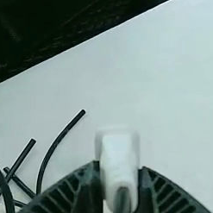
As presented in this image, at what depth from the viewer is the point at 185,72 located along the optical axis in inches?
14.24

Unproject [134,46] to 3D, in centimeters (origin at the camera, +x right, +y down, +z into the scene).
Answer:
(3.0, -6.4, 41.9)

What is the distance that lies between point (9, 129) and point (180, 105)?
0.18m

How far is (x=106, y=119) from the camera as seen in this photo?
36.6 centimetres

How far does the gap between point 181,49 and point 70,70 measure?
128mm

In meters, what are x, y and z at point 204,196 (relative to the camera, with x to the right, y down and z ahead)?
(0.071, 0.065, 0.273)

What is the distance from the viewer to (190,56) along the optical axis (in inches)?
14.69

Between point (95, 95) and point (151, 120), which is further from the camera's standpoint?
point (95, 95)

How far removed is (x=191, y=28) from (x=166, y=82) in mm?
75

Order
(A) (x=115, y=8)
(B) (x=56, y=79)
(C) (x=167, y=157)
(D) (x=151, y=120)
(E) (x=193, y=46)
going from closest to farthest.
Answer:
(C) (x=167, y=157) → (D) (x=151, y=120) → (E) (x=193, y=46) → (B) (x=56, y=79) → (A) (x=115, y=8)

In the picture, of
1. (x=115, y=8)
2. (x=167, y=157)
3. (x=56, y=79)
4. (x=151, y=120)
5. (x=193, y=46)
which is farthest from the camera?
(x=115, y=8)

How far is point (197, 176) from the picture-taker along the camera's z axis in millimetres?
286

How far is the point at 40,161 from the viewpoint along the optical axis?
14.42 inches

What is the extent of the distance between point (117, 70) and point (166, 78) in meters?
0.06

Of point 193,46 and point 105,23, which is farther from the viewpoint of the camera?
point 105,23

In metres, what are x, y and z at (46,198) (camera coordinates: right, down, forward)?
(-0.017, 0.026, 0.111)

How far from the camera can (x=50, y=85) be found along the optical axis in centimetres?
43.7

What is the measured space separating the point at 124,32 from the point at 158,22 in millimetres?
40

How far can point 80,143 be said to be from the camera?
1.180 ft

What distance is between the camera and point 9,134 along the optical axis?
0.41 meters

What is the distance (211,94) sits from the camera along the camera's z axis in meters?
0.33

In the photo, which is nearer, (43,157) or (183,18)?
(43,157)

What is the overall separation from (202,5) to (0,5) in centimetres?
36.9
